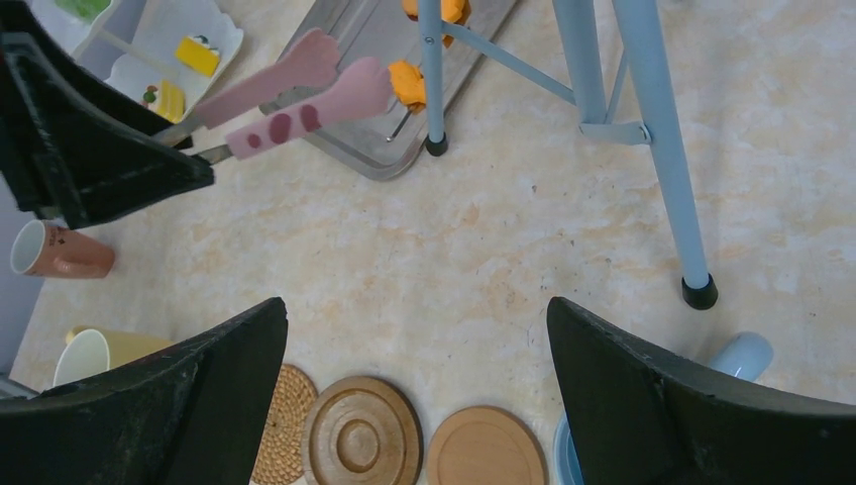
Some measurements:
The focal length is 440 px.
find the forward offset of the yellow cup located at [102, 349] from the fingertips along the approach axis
about 10.5cm
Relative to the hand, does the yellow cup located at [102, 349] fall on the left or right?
left
